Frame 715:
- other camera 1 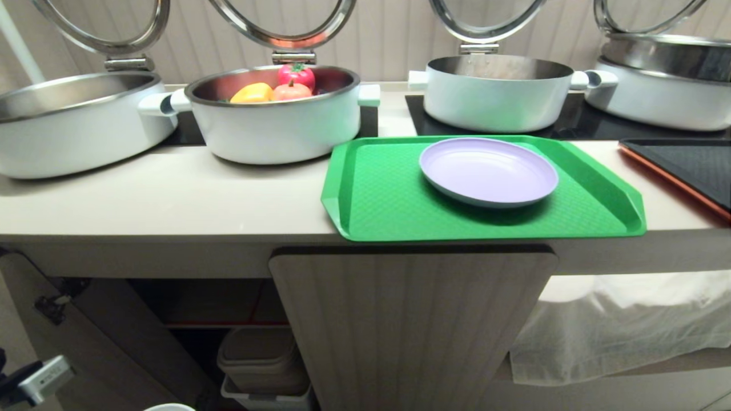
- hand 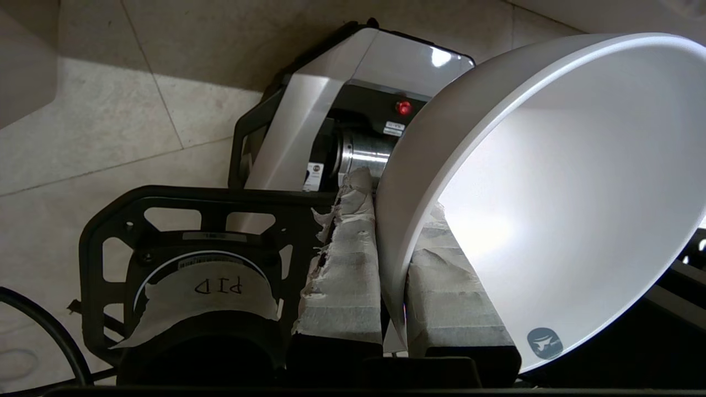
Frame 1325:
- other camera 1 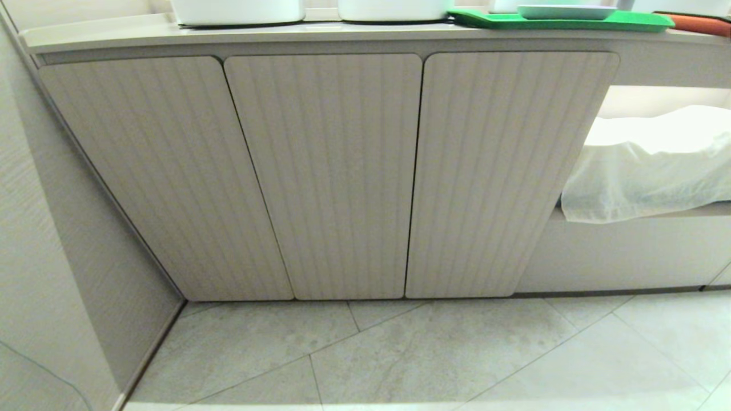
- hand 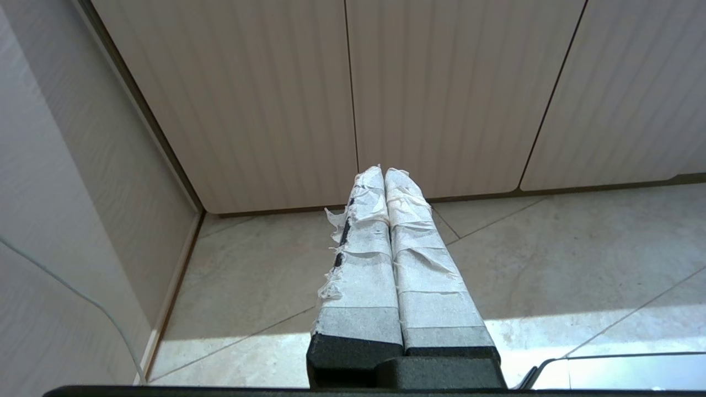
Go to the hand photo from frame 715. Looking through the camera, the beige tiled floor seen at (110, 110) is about 75 cm away.
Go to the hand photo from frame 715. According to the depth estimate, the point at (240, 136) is 64 cm from the camera.
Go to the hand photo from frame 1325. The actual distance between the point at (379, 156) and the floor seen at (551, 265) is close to 48 cm.
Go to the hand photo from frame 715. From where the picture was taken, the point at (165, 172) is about 85 cm away.
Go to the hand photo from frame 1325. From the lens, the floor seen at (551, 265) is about 85 cm away.
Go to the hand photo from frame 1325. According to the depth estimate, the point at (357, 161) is 87 cm from the camera.
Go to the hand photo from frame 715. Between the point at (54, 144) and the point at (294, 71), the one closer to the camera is the point at (294, 71).
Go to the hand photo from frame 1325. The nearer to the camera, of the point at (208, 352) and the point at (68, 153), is the point at (68, 153).
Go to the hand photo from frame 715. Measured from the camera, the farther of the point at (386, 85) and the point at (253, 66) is the point at (253, 66).
